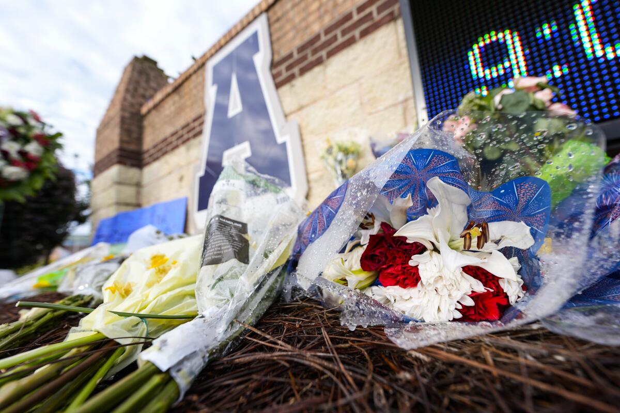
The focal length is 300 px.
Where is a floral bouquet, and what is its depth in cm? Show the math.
Location: (455, 233)
Edges: (299, 282), (599, 183)
Apparent size = √((599 − 299)² + (282 − 183)²) = 316 px
Actual size ≈ 32.9 cm
Depth = focal length × actual size ÷ apparent size = 300 × 32.9 ÷ 316 = 31.2 cm
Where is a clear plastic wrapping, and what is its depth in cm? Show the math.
Location: (231, 270)
Edges: (181, 393), (272, 179)
Apparent size = √((272 − 181)² + (393 − 179)²) = 233 px
Actual size ≈ 30.2 cm
Depth = focal length × actual size ÷ apparent size = 300 × 30.2 ÷ 233 = 38.9 cm
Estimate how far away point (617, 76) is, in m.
0.533
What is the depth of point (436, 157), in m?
0.307
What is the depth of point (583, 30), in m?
0.568
